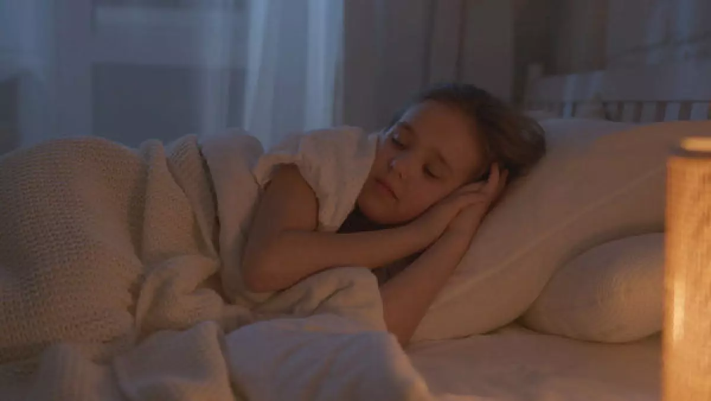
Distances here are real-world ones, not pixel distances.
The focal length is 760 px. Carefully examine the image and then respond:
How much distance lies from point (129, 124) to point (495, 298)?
1265mm

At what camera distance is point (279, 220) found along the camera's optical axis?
103cm

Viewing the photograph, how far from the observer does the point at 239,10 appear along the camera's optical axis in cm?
202

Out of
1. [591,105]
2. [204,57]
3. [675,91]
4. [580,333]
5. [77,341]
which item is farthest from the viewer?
[204,57]

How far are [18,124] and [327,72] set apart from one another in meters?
0.81

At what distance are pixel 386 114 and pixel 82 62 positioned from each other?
813mm

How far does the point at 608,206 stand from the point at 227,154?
0.56 m

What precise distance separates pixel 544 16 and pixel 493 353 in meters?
1.49

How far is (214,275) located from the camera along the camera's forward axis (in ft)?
3.53

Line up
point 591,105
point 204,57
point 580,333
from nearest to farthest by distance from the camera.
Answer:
point 580,333
point 591,105
point 204,57

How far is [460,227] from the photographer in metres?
1.11

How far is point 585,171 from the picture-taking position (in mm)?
1114

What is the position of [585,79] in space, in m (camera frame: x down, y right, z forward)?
(-0.27, 0.52, 1.73)

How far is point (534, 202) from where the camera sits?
1102 millimetres

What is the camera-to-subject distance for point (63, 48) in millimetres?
1958

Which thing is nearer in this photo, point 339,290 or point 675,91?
point 339,290

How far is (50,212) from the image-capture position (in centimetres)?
95

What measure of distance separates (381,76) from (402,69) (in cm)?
6

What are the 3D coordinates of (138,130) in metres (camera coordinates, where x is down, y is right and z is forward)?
(-0.18, -0.57, 2.01)

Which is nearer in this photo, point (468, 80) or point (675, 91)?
point (675, 91)

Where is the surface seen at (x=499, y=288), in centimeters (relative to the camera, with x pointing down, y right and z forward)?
(12, 20, 107)

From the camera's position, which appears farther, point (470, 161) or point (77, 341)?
point (470, 161)

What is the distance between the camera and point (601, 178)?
111 centimetres
